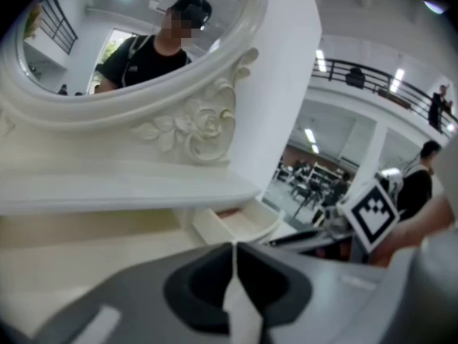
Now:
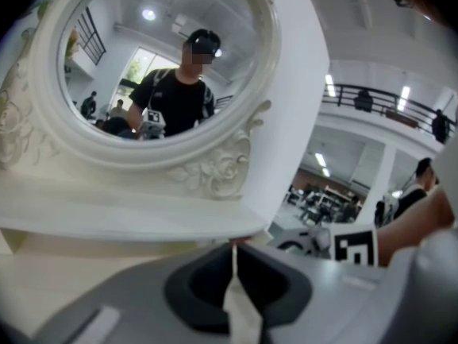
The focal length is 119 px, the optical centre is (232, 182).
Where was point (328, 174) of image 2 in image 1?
[317, 150]
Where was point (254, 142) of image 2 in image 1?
[240, 98]
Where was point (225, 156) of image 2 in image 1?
[204, 107]
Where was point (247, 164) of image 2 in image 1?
[233, 122]
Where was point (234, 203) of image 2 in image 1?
[220, 170]
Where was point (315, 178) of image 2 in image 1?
[304, 154]
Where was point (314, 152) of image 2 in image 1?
[304, 127]
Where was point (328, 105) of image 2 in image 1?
[318, 79]
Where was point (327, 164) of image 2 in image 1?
[316, 141]
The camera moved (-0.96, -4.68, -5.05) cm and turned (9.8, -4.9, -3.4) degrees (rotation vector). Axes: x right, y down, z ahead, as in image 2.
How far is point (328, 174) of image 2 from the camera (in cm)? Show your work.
Same point in image 1: (317, 150)
Lens distortion: too large to triangulate
Estimated depth ~ 408.3 cm
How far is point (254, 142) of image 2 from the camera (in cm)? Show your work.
Same point in image 1: (240, 98)
Lens distortion: too large to triangulate
Estimated depth ~ 38.4 cm
